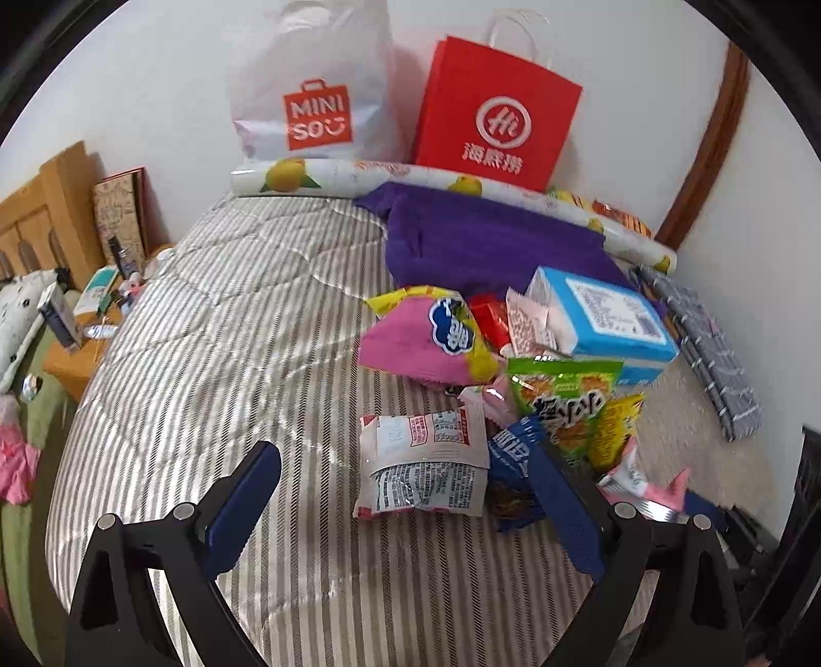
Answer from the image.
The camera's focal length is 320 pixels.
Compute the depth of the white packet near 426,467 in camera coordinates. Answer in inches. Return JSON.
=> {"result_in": 6.0}
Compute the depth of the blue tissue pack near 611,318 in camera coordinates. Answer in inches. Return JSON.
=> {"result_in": 8.8}
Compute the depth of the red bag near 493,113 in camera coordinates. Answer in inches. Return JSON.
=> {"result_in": 13.6}
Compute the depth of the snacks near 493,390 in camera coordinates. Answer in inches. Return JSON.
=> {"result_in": 7.4}
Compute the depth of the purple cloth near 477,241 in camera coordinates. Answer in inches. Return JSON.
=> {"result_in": 14.6}
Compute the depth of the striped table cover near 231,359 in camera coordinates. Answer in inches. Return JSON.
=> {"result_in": 7.9}
